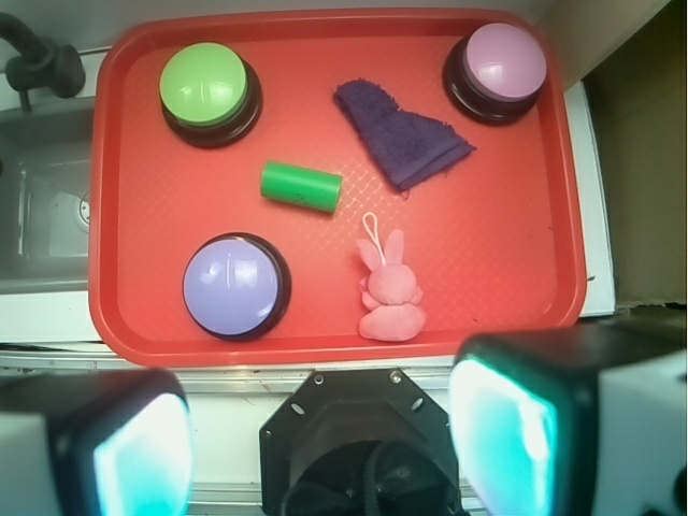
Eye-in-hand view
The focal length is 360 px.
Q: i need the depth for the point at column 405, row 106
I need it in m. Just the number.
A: 0.301
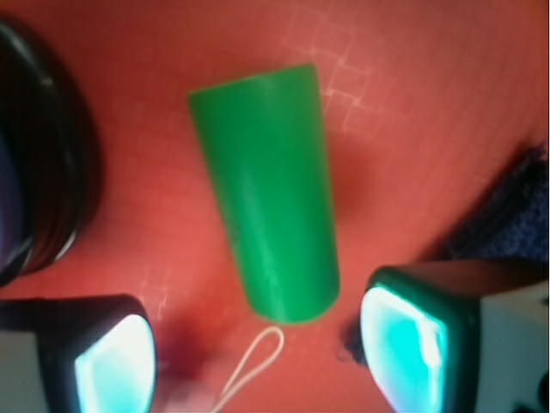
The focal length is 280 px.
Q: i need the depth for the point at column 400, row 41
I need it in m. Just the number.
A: 0.072
